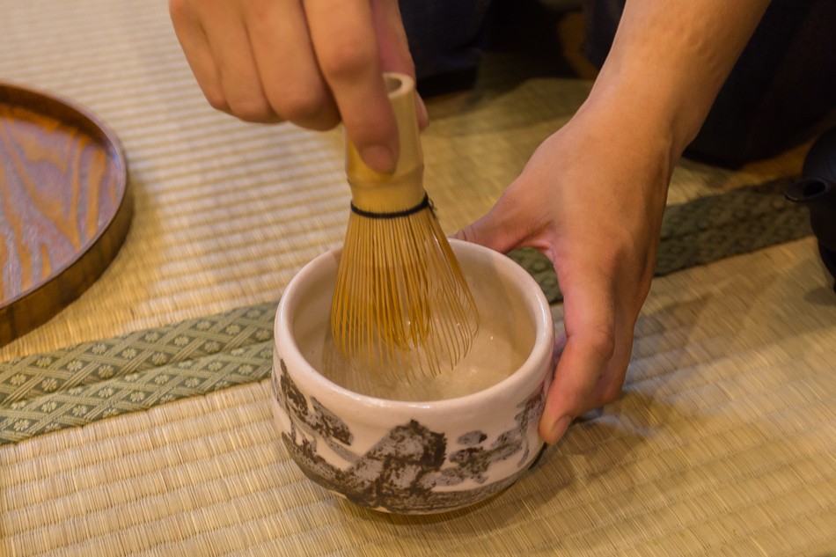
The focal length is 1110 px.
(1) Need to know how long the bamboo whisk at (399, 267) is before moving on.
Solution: ~12.6 centimetres
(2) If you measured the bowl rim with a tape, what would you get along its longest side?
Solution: ~11.0 centimetres
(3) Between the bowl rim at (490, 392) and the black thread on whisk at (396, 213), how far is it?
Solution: ~7.8 centimetres
